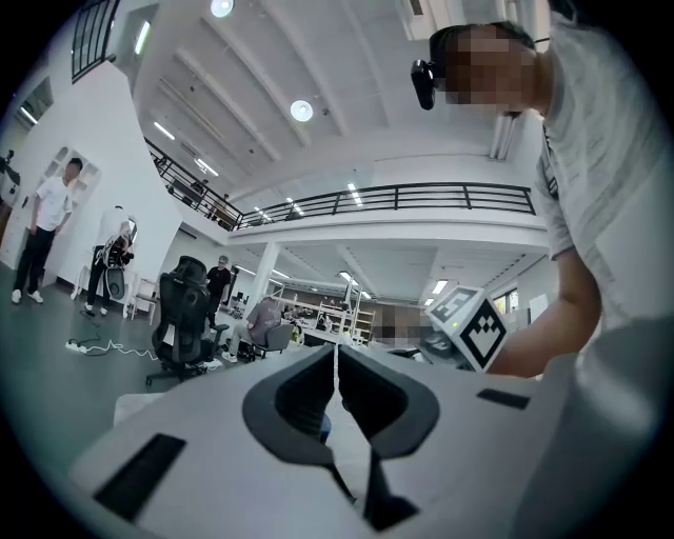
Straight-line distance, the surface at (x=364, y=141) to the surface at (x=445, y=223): 11.3ft.
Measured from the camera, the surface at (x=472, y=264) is 9.4ft away.
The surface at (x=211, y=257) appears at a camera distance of 15.8ft.
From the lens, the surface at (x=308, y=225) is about 10.0ft away.
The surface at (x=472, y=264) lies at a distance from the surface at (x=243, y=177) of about 29.2ft.
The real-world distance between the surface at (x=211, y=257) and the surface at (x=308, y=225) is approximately 14.1ft.
